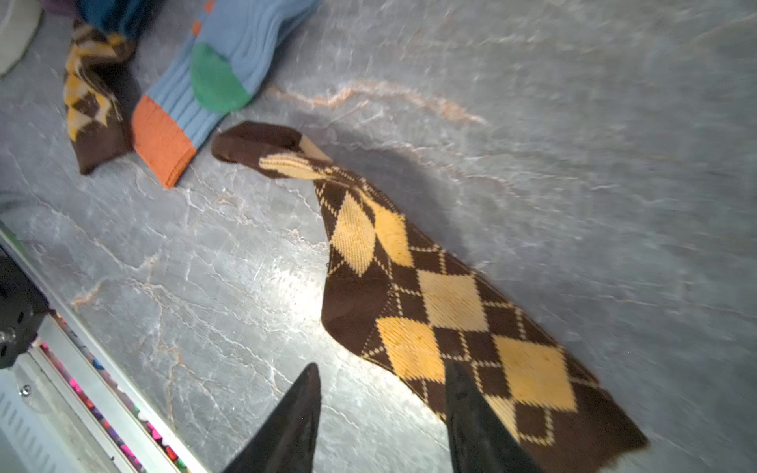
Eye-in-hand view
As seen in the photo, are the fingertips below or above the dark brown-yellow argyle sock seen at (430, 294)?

Below

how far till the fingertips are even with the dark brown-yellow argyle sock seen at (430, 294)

Around 6.6 centimetres

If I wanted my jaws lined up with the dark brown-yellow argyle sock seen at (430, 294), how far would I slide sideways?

Right: 3.0 centimetres

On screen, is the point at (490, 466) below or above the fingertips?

Below

